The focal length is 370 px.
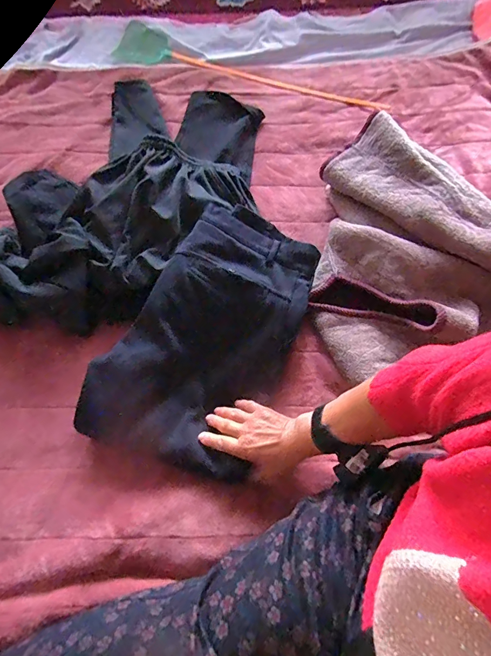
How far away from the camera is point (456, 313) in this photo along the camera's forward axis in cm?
59.3

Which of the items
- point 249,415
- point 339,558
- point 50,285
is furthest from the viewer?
point 50,285

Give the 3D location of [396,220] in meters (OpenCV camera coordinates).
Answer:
(0.277, -0.196, 0.678)

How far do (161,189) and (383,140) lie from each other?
1.447ft

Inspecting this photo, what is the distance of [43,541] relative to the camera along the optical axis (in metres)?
0.543

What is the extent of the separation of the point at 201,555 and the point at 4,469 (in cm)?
34.6

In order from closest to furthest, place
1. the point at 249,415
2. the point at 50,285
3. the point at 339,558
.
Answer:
the point at 339,558 → the point at 249,415 → the point at 50,285

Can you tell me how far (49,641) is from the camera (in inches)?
18.15

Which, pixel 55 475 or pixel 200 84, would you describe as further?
pixel 200 84

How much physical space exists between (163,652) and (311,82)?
1.147 meters

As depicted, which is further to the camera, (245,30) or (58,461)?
(245,30)

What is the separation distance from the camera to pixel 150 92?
35.57 inches

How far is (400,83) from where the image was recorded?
939 mm

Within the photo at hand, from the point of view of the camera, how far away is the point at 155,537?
1.753 feet

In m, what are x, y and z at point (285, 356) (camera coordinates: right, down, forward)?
(0.071, 0.050, 0.650)

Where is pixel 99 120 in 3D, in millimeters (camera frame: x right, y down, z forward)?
(-358, -509, 909)

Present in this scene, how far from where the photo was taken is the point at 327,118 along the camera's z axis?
0.909 meters

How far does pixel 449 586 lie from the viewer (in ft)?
0.772

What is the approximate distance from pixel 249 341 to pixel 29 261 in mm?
409

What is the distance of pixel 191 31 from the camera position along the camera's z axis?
102.7 centimetres

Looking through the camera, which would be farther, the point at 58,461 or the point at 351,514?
the point at 58,461

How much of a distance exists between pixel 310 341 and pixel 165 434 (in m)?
0.291

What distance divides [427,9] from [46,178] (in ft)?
3.782
